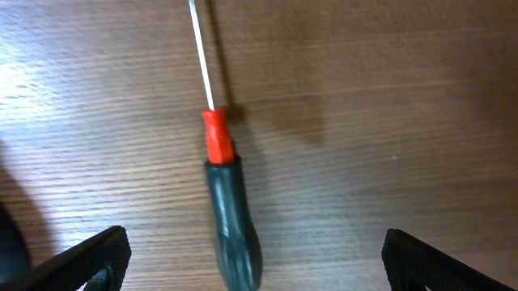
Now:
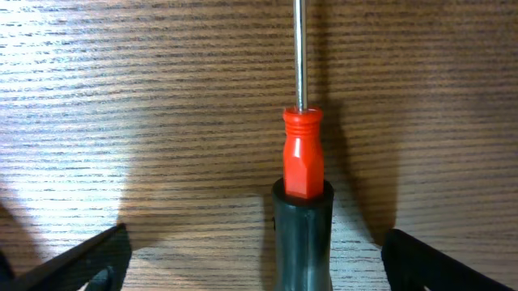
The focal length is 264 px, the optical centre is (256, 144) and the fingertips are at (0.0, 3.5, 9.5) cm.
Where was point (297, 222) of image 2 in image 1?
[219, 180]
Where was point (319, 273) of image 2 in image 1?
[241, 215]
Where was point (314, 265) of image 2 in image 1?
[235, 209]
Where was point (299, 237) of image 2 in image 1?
[222, 190]
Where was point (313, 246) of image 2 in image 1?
[232, 195]
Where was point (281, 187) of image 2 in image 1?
[208, 159]
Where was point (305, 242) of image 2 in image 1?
[226, 192]
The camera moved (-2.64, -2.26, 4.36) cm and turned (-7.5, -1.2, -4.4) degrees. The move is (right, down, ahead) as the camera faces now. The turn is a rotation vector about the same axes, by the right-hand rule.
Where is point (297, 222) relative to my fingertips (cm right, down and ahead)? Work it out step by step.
Match in image 1: (219, 180)
Lens distortion: small
With the camera's turn undone = (219, 180) rotated by (7.5, 1.2, 4.4) degrees = (224, 143)
Disparity in y = 143 - 222 = -79 px
Pixels from centre = 143 - 144 = -1 px
Depth = (focal length · move down - pixels from centre · move ahead) / disparity = (264 · (-2.26) - (-1) · 4.36) / (-79) = (-596.64 - (-4.36)) / (-79) = -592.28 / (-79) = 7.5 cm
Right of the camera = (x - centre x) · depth / focal length = (297 - 256) · 7.5 / 264 = 1.2 cm
Down from the camera = (y - centre y) · depth / focal length = (222 - 144) · 7.5 / 264 = 2.2 cm
Offset = (right, down, depth) - fingertips = (1.2, 2.2, 7.5) - (0.0, 3.5, 9.5) = (1.2, -1.3, -2.0) cm
Would the fingertips close on that exact spot? no
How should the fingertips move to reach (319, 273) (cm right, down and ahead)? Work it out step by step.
Match in image 1: (241, 215)
Lens distortion: small
With the camera's turn undone = (241, 215) rotated by (7.5, 1.2, 4.4) degrees = (243, 178)
Disparity in y = 178 - 273 = -95 px
Pixels from centre = 178 - 144 = 34 px
Depth = (focal length · move down - pixels from centre · move ahead) / disparity = (264 · (-2.26) - 34 · 4.36) / (-95) = (-596.64 - 148.24) / (-95) = -744.88 / (-95) = 7.8 cm
Right of the camera = (x - centre x) · depth / focal length = (319 - 256) · 7.8 / 264 = 1.9 cm
Down from the camera = (y - centre y) · depth / focal length = (273 - 144) · 7.8 / 264 = 3.8 cm
Offset = (right, down, depth) - fingertips = (1.9, 3.8, 7.8) - (0.0, 3.5, 9.5) = (1.9, 0.3, -1.7) cm
Would the fingertips close on that exact spot? yes
